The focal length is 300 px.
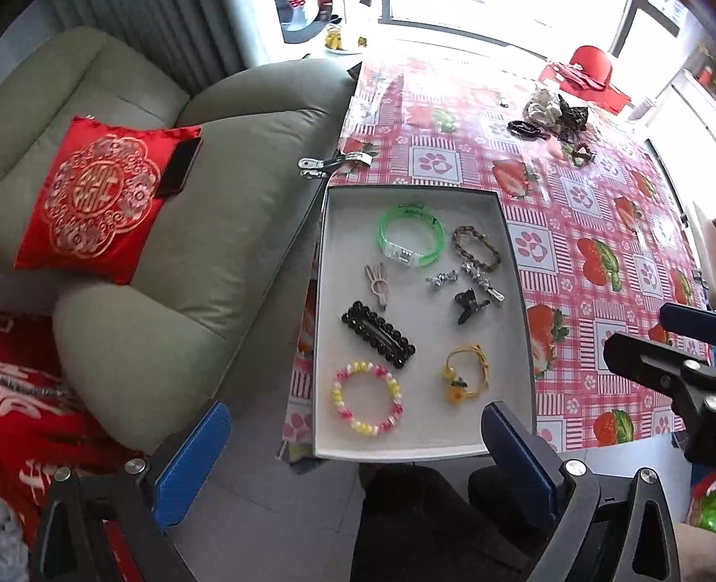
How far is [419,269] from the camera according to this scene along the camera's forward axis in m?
0.324

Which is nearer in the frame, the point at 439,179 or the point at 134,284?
the point at 439,179

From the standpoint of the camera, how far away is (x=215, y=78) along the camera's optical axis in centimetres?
74.0

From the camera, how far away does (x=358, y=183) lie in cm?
38.8

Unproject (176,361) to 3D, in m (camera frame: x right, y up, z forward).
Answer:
(-0.278, -0.102, 0.391)

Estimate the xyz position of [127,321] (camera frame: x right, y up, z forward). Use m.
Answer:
(-0.404, -0.044, 0.414)

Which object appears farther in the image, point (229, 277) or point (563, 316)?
point (229, 277)

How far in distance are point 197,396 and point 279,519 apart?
569 mm

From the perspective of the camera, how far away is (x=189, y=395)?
1.272ft

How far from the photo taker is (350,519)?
66.6cm

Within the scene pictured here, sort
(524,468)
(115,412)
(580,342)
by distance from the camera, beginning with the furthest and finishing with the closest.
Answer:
(115,412) > (580,342) > (524,468)

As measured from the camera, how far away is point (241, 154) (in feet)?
1.761

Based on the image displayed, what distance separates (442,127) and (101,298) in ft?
2.274

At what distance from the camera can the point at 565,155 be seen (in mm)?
412

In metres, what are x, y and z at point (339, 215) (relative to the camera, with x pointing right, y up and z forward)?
(-0.022, 0.092, 0.357)

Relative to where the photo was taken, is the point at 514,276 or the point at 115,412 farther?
the point at 115,412

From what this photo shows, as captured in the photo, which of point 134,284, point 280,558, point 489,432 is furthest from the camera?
point 280,558

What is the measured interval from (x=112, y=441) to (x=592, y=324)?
32.98 inches

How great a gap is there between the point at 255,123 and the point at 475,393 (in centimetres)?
66.0

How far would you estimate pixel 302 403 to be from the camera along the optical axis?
26.0 centimetres

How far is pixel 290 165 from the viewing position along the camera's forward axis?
0.528 m

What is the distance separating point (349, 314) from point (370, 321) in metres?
0.023

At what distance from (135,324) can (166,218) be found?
8.79 inches
